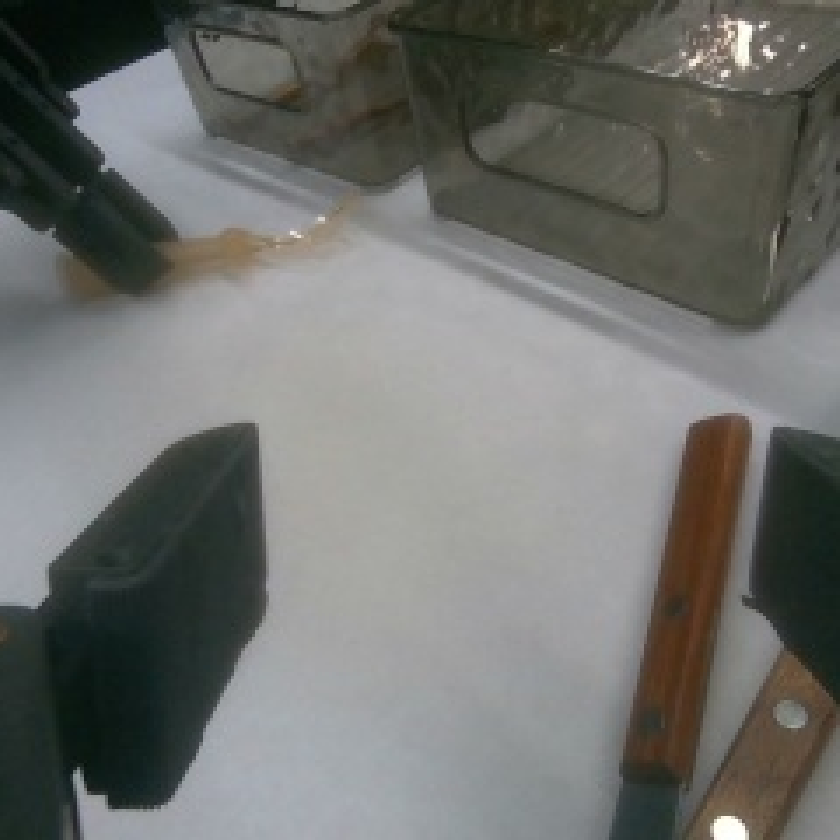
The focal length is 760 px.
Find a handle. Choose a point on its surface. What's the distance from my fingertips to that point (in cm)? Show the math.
Where the fingertips would meet: at (500, 464), depth ~ 11.2 cm
Handle: at (659, 750), depth ~ 14.5 cm
Forward = object depth - fingertip depth = 14.5 - 11.2 = 3.3 cm
Right of the fingertips ~ 3.3 cm
Down from the fingertips ~ 5.7 cm
Straight-line distance = sqrt(forward**2 + right**2 + down**2) = sqrt(3.3**2 + 3.3**2 + 5.7**2) = 7.4 cm
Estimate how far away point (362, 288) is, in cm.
29.3
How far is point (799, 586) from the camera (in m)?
0.09
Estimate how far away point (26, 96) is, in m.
0.28
